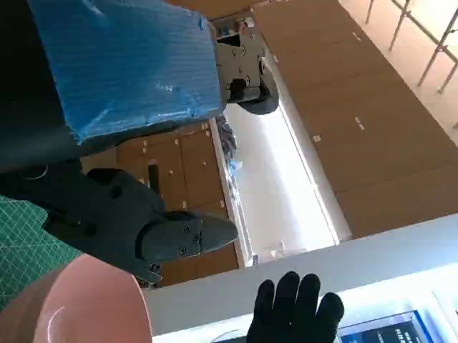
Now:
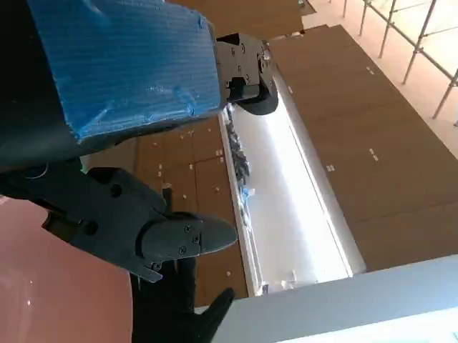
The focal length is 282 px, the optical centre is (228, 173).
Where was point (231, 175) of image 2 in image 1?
[218, 149]
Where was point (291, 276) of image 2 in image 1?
[280, 245]
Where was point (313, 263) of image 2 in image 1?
[301, 232]
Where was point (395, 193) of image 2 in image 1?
[380, 161]
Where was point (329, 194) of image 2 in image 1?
[316, 165]
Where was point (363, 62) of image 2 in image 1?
[350, 28]
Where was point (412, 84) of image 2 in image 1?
[399, 50]
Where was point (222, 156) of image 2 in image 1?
[208, 129]
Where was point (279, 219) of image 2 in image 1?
[267, 191]
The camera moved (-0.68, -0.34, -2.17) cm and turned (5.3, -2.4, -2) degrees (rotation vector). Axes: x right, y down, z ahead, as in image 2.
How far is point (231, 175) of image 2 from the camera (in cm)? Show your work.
Same point in image 1: (218, 149)
Lens distortion: small
With the camera's turn undone = (218, 149) rotated by (-5.3, 2.4, 2) degrees = (230, 175)
Disparity in x = 230 - 231 = -1 px, too small to triangulate
Depth by eye ≈ 203.6 cm
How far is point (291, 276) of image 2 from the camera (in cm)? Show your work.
Same point in image 1: (280, 245)
Lens distortion: small
With the camera's turn undone = (280, 245) rotated by (-5.3, 2.4, 2) degrees = (291, 276)
Disparity in x = 291 - 291 = 0 px, too small to triangulate
Depth by eye ≈ 181.4 cm
